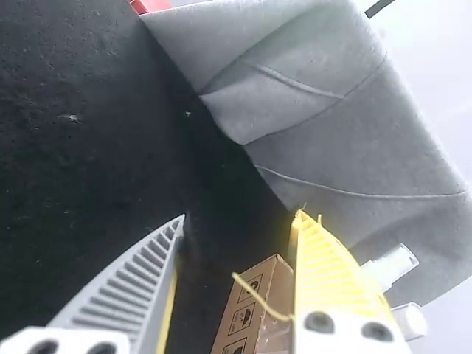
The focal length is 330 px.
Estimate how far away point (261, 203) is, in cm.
43.3
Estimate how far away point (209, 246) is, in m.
0.31
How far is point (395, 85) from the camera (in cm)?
34.9
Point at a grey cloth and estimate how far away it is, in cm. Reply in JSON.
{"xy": [296, 77], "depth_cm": 37.9}
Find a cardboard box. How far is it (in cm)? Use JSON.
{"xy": [248, 331], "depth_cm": 24.0}
